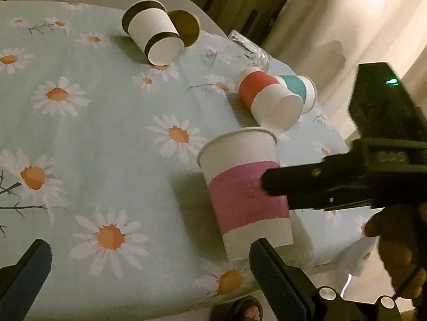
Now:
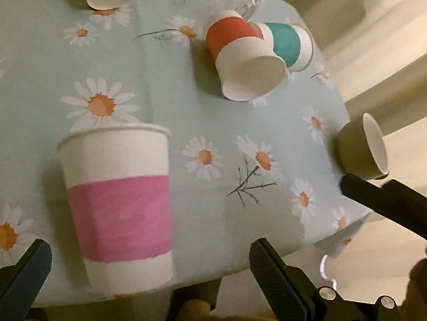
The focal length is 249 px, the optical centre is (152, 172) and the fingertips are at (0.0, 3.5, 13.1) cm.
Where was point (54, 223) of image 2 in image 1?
[160, 226]
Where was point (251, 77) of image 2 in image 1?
[280, 115]
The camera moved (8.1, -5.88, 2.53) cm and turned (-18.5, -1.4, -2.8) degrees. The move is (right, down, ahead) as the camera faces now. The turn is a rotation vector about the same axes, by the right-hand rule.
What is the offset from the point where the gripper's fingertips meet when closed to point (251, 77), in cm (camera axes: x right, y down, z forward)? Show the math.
Match in image 1: (280, 115)
Lens distortion: too large to triangulate
Depth ≈ 22.4 cm
Right of the camera ≈ 10.1 cm
Down from the camera ≈ -9.6 cm
From the fingertips = (right, down, depth) − fingertips = (10.1, -9.6, 22.4) − (0.0, 3.5, 13.1) = (10.1, -13.1, 9.3) cm
Between the fingers? no
